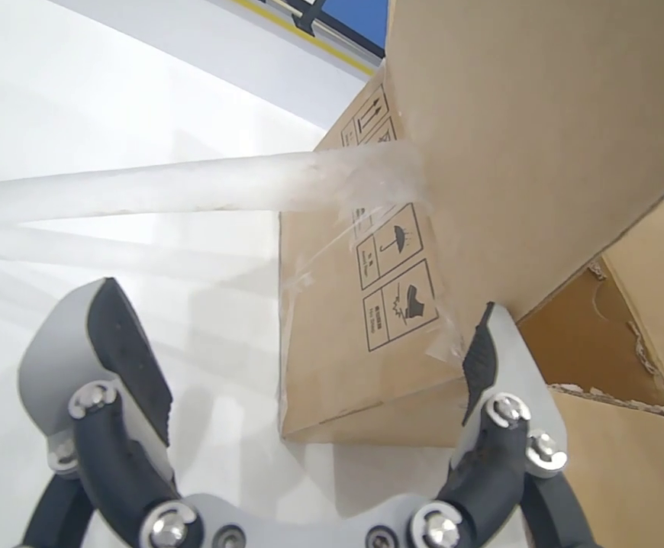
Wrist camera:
how far away is the spot at (245, 214) from the camera in this shot
No need to be exact. -> Around 34 centimetres
how far away is the spot at (376, 98) from the camera in this shot
No need to be exact. -> Around 26 centimetres
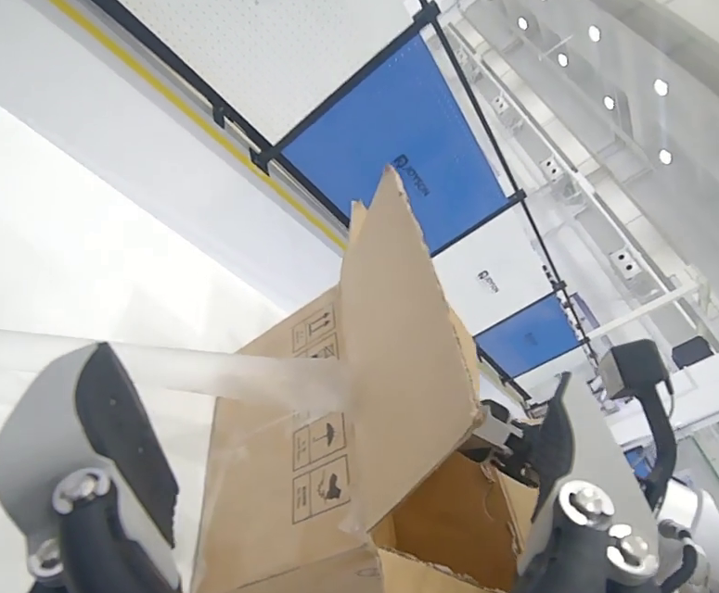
how far away is the spot at (543, 69) from the camera in this shot
No need to be exact. -> Around 782 centimetres
how far away is the spot at (475, 145) from the camera in this shot
No need to be exact. -> Around 281 centimetres
